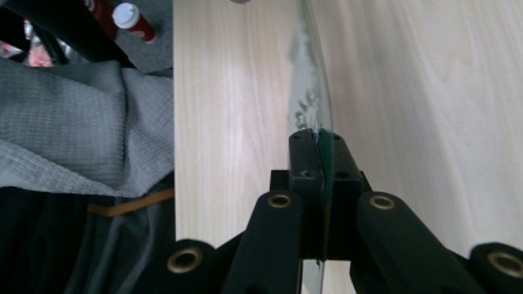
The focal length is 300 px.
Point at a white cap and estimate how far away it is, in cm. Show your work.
Pixel: (124, 14)
Opposite edges: (113, 19), (138, 11)
Apparent size = sqrt((138 - 113)**2 + (19 - 11)**2) = 26 px
Real size ~ 8.9 cm
Distance from the camera = focal length * real size / apparent size = 300 * 8.9 / 26 = 102.7 cm
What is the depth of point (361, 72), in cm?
25.0
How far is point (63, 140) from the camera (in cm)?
32.7
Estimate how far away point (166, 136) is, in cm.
38.2
